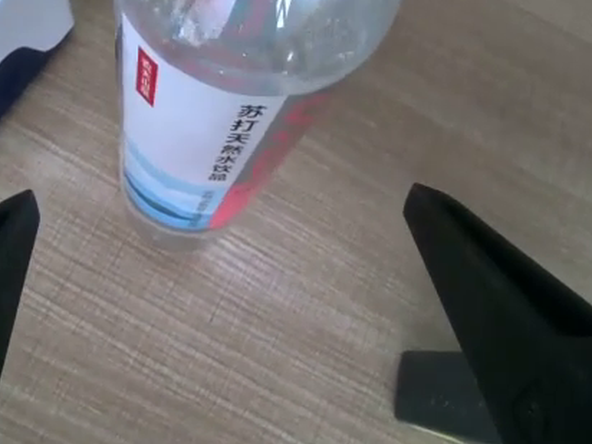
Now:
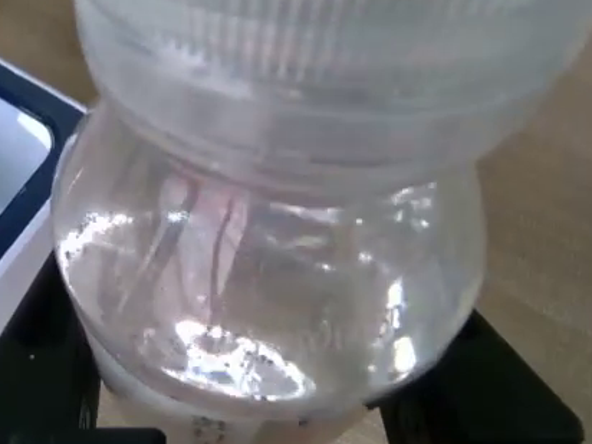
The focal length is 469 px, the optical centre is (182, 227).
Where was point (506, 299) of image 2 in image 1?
[404, 109]
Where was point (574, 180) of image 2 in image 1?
[474, 10]
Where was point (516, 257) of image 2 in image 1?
[416, 75]
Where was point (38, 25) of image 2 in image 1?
out of view
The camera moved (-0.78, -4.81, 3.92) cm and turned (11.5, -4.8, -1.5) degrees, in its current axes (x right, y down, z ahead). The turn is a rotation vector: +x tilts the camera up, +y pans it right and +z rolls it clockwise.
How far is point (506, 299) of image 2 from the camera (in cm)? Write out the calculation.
Match in image 1: (404, 109)
Lens distortion: small
Without the rotation = (404, 109) rotated by (-11.5, 4.8, 1.5) degrees = (449, 209)
Shift in y = 209 - 299 = -90 px
Pixels from centre = 209 - 227 = -18 px
Depth = (focal length * move down - pixels from centre * move ahead) / shift = (469 * (-4.81) - (-18) * 3.92) / (-90) = (-2255.89 - (-70.56)) / (-90) = -2185.33 / (-90) = 24.3 cm
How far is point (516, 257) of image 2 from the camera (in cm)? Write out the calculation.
Match in image 1: (416, 75)
Lens distortion: small
Without the rotation = (416, 75) rotated by (-11.5, 4.8, 1.5) degrees = (459, 176)
Shift in y = 176 - 257 = -81 px
Pixels from centre = 176 - 227 = -51 px
Depth = (focal length * move down - pixels from centre * move ahead) / shift = (469 * (-4.81) - (-51) * 3.92) / (-81) = (-2255.89 - (-199.92)) / (-81) = -2055.97 / (-81) = 25.4 cm
